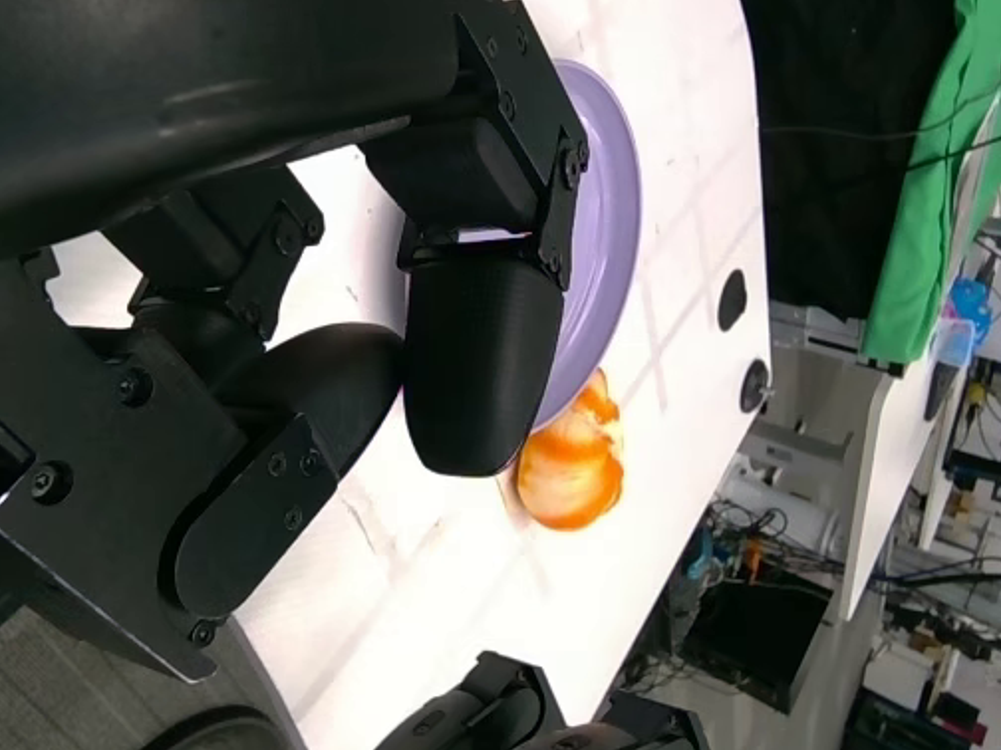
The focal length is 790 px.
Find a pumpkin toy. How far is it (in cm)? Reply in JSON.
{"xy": [571, 455], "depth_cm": 44.8}
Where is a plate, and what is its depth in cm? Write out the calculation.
Position in the image: (590, 225)
Edges: (584, 378), (602, 79)
Size in pixels = √((602 − 584)² + (378 − 79)²) = 300 px
Real size ≈ 17.0 cm
Depth = focal length × real size ÷ size in pixels = 790 × 17.0 ÷ 300 = 44.8 cm
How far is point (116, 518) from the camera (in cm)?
8.6
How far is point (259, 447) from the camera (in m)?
0.101
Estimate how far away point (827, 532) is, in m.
2.503
